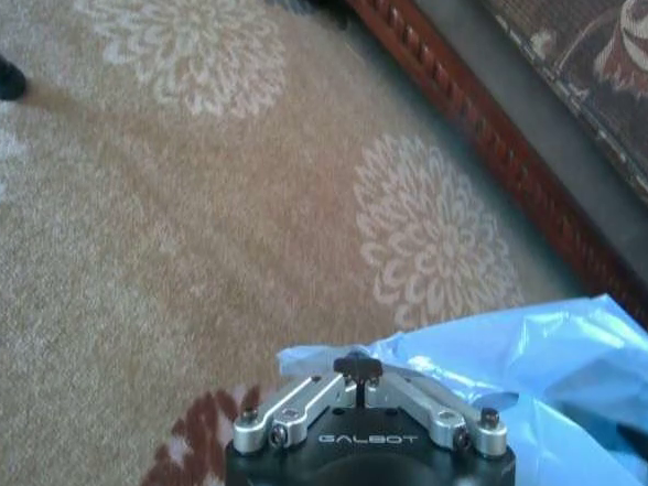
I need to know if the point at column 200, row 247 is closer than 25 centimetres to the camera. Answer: No
